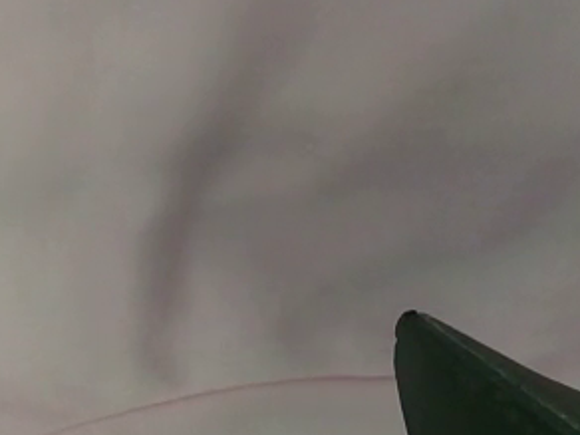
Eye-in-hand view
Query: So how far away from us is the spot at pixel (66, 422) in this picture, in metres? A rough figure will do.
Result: ~0.22m.
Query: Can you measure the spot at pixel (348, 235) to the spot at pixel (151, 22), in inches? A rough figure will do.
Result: ~3in.
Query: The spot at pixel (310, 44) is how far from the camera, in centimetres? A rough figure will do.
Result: ~17cm.
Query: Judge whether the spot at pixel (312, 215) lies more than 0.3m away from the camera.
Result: No.
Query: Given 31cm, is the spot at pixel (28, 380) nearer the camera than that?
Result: Yes.
